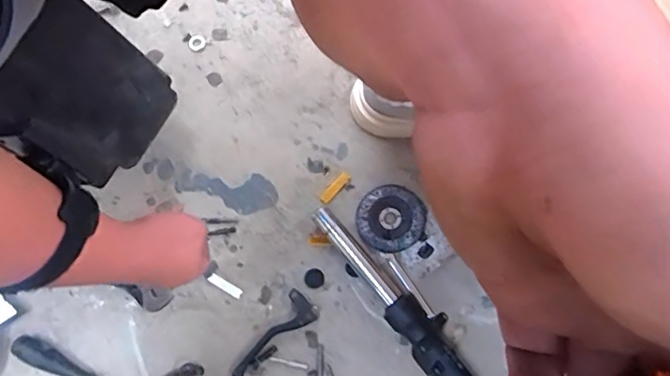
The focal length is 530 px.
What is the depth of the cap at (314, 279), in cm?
67.7
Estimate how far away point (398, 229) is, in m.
0.69
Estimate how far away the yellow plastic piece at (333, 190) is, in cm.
70.0
